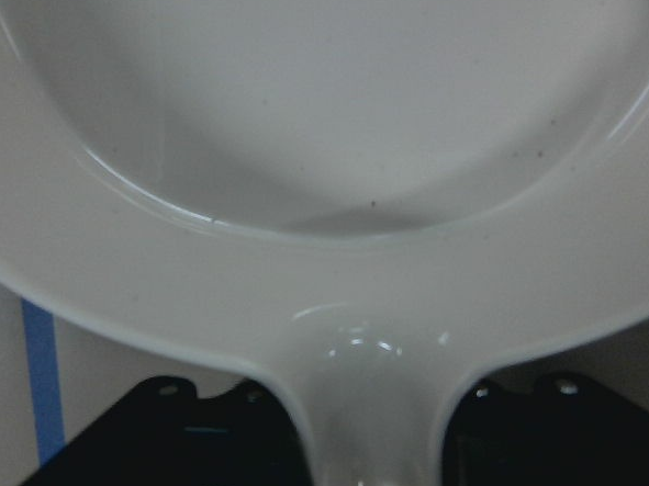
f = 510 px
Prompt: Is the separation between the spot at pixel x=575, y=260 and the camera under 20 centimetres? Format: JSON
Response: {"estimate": true}

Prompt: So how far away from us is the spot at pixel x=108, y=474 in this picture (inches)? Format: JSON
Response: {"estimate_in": 3.4}

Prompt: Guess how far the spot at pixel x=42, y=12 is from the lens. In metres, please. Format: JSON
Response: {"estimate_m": 0.148}

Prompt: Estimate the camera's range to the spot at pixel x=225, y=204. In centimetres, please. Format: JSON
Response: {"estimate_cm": 15.9}

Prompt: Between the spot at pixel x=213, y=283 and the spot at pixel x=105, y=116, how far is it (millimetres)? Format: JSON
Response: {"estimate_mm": 62}

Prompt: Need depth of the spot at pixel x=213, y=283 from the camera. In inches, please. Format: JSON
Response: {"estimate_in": 5.9}

